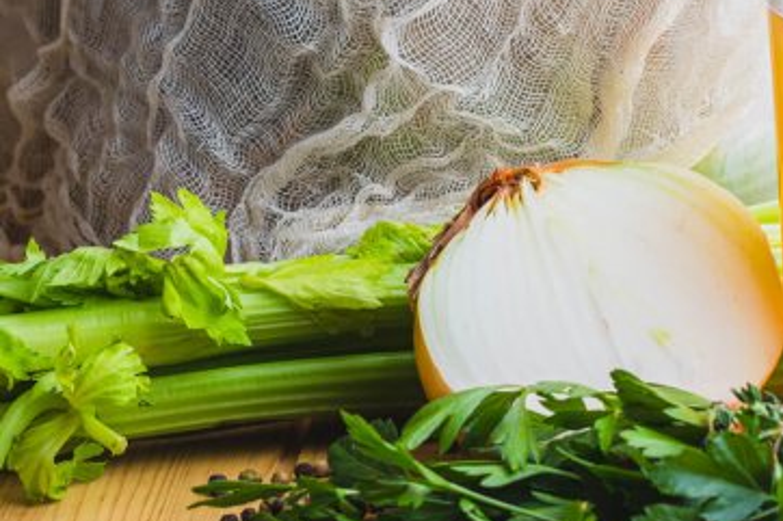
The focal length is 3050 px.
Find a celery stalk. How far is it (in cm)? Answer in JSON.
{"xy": [271, 394], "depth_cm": 80.8}
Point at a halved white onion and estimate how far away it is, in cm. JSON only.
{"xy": [600, 284], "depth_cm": 78.8}
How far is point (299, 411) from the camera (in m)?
0.81
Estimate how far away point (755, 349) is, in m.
0.80
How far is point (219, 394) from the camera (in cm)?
80.4
